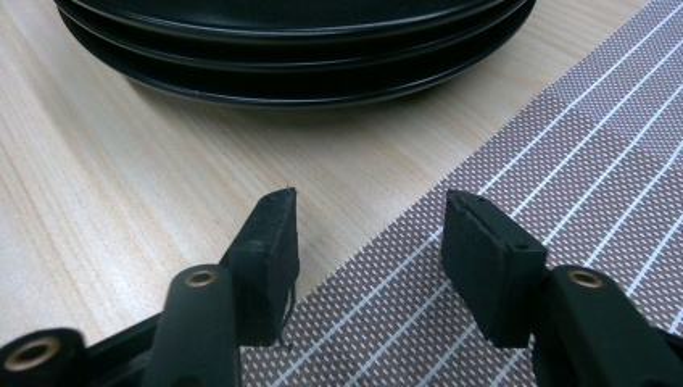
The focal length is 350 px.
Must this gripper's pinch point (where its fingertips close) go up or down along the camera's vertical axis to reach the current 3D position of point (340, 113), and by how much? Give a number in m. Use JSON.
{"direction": "up", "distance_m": 0.038}

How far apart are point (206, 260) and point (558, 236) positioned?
0.366 ft

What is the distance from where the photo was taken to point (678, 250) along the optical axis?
0.110 metres

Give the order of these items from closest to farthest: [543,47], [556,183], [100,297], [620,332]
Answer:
1. [620,332]
2. [100,297]
3. [556,183]
4. [543,47]

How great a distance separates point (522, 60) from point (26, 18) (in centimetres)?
24.1

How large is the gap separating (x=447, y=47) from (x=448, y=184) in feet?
0.150

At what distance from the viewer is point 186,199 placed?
4.69 inches

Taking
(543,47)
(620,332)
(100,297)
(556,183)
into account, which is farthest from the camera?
(543,47)

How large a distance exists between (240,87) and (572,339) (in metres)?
0.103

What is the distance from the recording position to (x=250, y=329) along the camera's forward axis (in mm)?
69

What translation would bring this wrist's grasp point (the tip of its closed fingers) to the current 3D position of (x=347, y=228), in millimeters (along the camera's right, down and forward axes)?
(-7, 5, 1)

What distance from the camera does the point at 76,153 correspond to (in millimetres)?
129

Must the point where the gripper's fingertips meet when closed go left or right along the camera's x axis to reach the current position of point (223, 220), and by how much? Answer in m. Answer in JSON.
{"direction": "left", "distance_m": 0.047}

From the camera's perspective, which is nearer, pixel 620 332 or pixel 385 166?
pixel 620 332

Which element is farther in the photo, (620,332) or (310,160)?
(310,160)

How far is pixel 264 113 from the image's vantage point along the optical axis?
14.0 centimetres

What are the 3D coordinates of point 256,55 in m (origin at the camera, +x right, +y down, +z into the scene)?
(-0.024, -0.040, 0.101)

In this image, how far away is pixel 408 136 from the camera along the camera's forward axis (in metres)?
0.135

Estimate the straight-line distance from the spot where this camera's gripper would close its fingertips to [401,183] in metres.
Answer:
0.020

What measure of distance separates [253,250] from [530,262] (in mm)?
53

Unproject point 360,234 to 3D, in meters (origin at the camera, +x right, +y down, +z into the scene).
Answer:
(0.006, 0.013, 0.113)

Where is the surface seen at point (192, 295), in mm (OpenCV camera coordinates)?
(-25, 17, 58)

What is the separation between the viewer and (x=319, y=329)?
9.7 cm

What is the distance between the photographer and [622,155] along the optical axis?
129mm

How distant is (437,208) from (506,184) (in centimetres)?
2.8

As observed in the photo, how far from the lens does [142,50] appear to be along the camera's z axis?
0.341ft

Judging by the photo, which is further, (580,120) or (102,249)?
(580,120)
